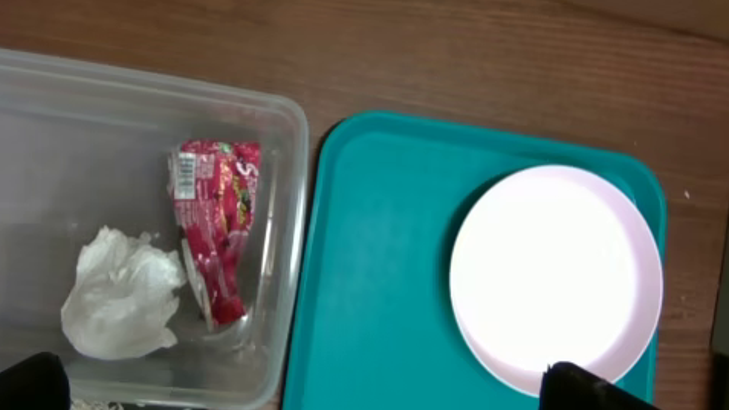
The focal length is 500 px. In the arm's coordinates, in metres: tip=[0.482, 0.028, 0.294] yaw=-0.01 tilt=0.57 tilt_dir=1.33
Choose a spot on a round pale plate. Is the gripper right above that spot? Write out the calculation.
Round pale plate: at (557, 280)
Going straight down, the gripper lands at: (247, 287)
Gap right in the image ≈ 0.262 m
Gap up in the image ≈ 0.006 m
Image right, in the arm's axes = (cos(yaw), sin(yaw)) = (cos(-0.01), sin(-0.01)) = (1.000, -0.010)
Image up, in the arm's axes = (-sin(yaw), cos(yaw)) = (0.010, 1.000)
Move = gap right × image right + gap up × image up = 0.262 × (1.000, -0.010) + 0.006 × (0.010, 1.000) = (0.262, 0.003) m
Target = tip + move = (0.482, 0.028) + (0.262, 0.003) = (0.744, 0.031) m
Length of the move = √(0.262² + 0.003²) = 0.262 m
Lined up (within 0.02 m)? 0.262 ≥ 0.02, so no
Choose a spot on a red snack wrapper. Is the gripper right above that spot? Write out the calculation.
Red snack wrapper: at (214, 167)
Going straight down, the gripper lands at: (247, 287)
Gap right in the image ≈ -0.027 m
Gap up in the image ≈ 0.088 m
Image right, in the arm's axes = (cos(yaw), sin(yaw)) = (cos(-0.01), sin(-0.01)) = (1.000, -0.010)
Image up, in the arm's axes = (-sin(yaw), cos(yaw)) = (0.010, 1.000)
Move = gap right × image right + gap up × image up = -0.027 × (1.000, -0.010) + 0.088 × (0.010, 1.000) = (-0.026, 0.088) m
Target = tip + move = (0.482, 0.028) + (-0.026, 0.088) = (0.456, 0.116) m
Length of the move = √((-0.026)² + 0.088²) = 0.092 m
Lined up (within 0.02 m)? 0.092 ≥ 0.02, so no
